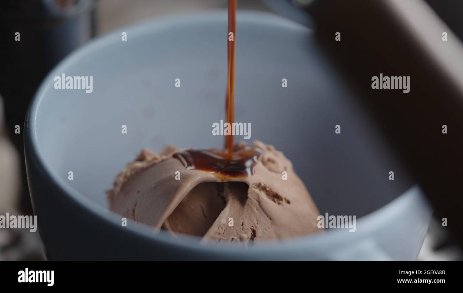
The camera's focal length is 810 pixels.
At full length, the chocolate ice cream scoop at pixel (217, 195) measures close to 50 mm.
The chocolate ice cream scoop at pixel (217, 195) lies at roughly 196 mm from the camera.
